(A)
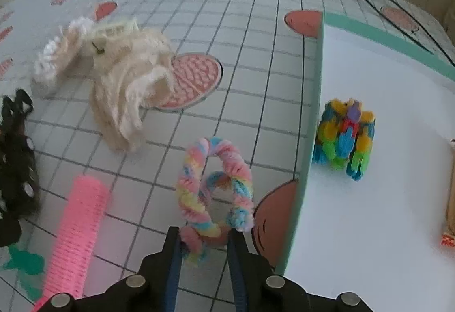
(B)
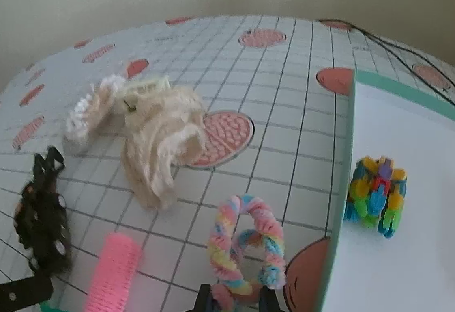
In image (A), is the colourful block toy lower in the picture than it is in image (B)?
No.
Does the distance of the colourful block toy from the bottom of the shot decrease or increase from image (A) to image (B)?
Decrease.
